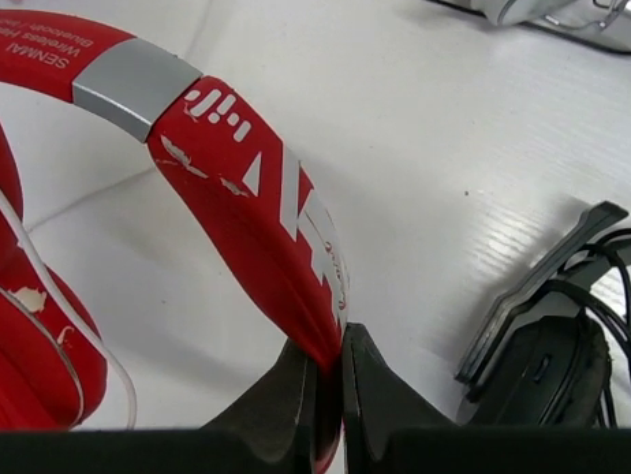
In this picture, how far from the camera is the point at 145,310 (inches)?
13.8 in

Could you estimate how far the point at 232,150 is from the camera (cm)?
9.7 cm

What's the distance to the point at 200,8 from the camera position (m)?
0.340 m

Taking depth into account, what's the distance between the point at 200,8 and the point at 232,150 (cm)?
27.9 cm

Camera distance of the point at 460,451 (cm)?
3.4 cm

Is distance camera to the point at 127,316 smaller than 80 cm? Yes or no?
yes

